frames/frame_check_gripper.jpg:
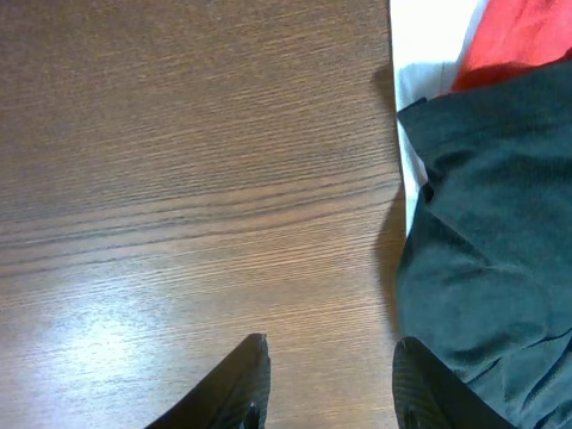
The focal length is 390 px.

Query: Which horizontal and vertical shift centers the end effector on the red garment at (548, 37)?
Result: Right 10.6 cm / up 7.1 cm
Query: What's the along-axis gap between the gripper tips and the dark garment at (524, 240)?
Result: Roughly 10.9 cm
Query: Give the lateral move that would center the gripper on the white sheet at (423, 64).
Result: Right 4.8 cm
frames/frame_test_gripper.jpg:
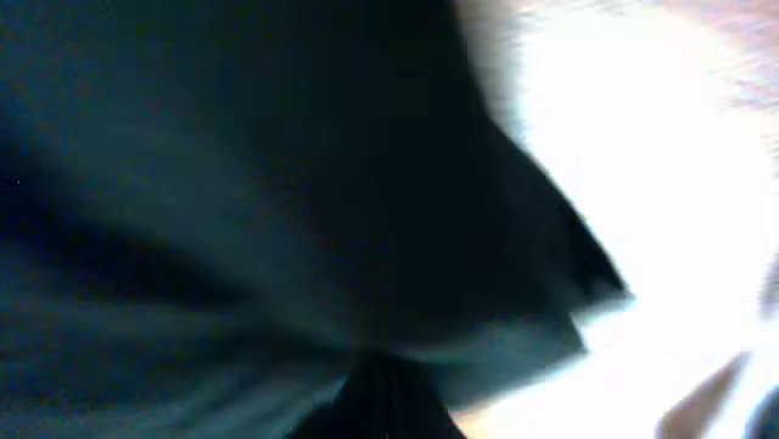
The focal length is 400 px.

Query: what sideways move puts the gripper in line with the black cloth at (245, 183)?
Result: Left 2.5 cm
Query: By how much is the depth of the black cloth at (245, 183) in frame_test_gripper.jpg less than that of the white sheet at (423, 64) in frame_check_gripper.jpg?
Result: 13.3 cm
